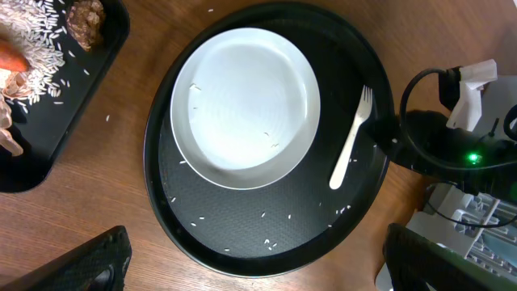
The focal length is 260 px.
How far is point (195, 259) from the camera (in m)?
0.318
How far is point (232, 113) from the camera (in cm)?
31.6
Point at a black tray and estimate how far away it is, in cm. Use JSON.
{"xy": [42, 128], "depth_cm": 24.5}
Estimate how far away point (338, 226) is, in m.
0.432
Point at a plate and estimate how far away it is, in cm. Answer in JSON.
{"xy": [245, 103], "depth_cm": 31.9}
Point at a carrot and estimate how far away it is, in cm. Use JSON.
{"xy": [13, 61], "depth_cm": 21.8}
